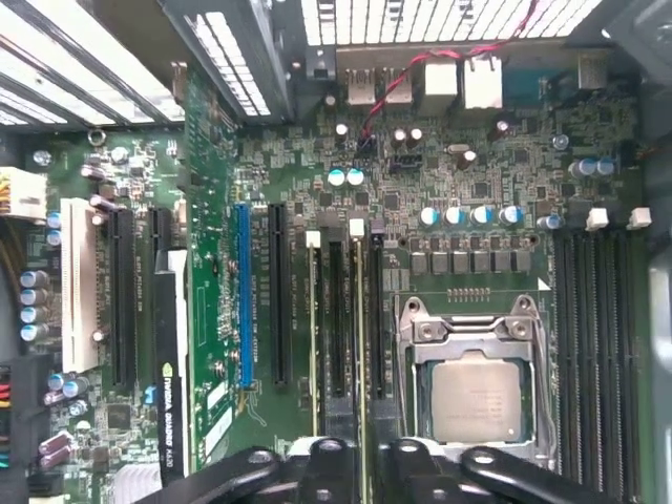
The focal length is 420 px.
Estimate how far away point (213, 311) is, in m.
0.166
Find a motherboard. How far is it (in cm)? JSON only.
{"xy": [236, 288], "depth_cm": 20.0}
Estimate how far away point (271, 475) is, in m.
0.091
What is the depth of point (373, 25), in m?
0.165
